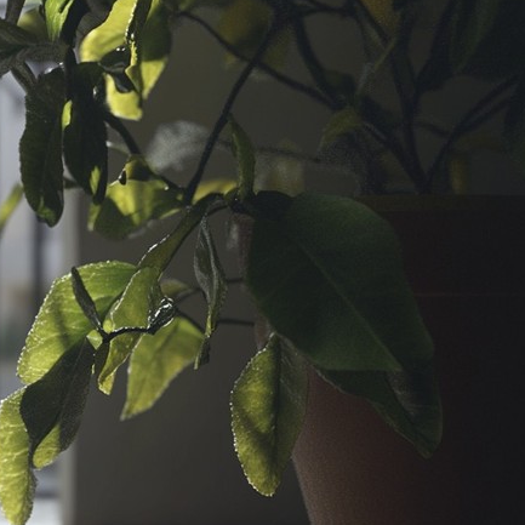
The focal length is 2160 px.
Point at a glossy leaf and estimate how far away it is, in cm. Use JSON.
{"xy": [334, 285], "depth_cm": 79.8}
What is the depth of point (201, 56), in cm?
137.1
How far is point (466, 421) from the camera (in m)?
0.91
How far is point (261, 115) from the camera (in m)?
1.35
